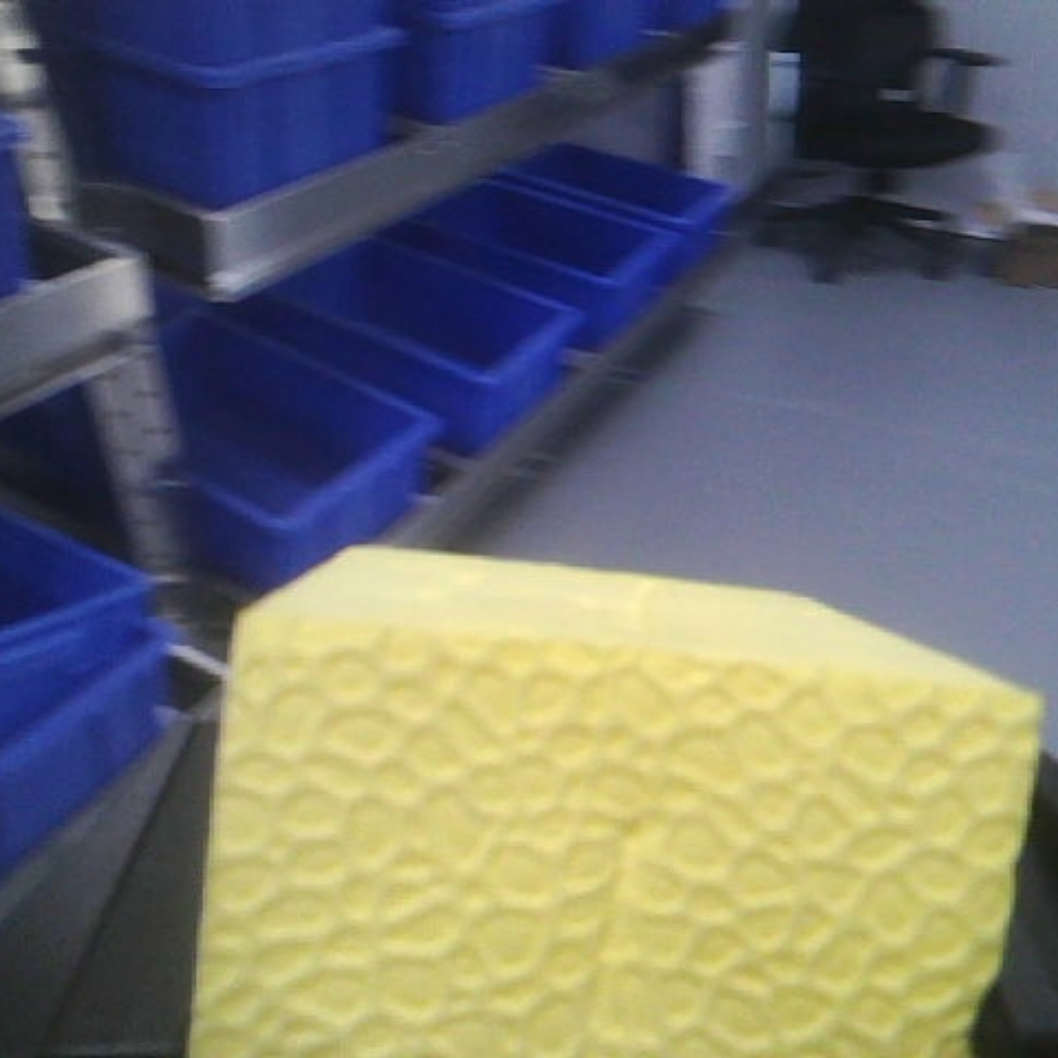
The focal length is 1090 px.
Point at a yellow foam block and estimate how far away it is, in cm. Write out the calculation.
Position in the image: (602, 838)
Opposite edges: (214, 795), (1015, 869)
Size in pixels = sqrt((1015 - 214)^2 + (869 - 795)^2) = 804 px
Physical size ≈ 6.2 cm
Distance = focal length * physical size / size in pixels = 1090 * 6.2 / 804 = 8.4 cm
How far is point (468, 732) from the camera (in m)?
0.081
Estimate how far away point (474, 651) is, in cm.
8.0
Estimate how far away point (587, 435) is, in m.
2.461
